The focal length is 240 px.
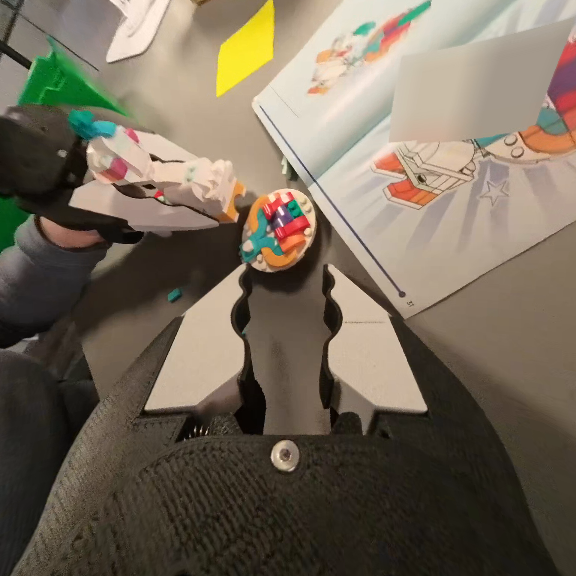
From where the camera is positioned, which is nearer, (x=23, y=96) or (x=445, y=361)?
(x=445, y=361)

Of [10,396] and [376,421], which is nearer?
[376,421]

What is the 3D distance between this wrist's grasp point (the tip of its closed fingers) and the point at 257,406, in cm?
9.7

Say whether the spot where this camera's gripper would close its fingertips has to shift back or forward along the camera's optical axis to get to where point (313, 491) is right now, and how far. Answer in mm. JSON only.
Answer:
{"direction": "back", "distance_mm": 108}

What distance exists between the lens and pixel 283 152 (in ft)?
0.603

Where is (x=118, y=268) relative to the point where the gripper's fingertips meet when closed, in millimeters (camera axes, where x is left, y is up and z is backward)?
(222, 13, -163)

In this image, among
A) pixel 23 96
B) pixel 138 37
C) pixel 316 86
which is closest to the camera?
pixel 316 86

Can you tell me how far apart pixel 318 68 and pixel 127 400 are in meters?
0.250

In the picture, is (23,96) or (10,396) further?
(23,96)

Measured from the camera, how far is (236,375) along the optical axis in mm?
71

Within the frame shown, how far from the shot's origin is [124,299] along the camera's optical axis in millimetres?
293

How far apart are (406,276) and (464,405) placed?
0.238 feet

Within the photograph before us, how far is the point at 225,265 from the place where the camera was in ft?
0.694

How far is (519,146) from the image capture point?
102mm

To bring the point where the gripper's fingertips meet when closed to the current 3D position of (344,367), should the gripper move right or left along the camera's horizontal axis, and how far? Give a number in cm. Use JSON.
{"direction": "right", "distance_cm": 1.7}

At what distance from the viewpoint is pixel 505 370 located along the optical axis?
10.5cm

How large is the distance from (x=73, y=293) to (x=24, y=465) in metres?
0.201

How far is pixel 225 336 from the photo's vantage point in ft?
0.278

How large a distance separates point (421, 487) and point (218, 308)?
0.266 feet

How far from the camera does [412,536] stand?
0.132 feet

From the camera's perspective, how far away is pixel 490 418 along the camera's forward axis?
0.105m

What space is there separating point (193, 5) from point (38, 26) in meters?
2.612

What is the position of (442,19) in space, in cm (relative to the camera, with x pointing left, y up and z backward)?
(-9.0, 15.6, -14.1)

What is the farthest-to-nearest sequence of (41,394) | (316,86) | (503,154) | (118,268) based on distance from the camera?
(118,268), (41,394), (316,86), (503,154)

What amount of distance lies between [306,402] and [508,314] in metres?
0.113

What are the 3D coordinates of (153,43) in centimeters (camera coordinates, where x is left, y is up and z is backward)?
(23.2, 42.0, -41.5)

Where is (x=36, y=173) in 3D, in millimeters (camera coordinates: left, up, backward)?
(176, 80, -169)
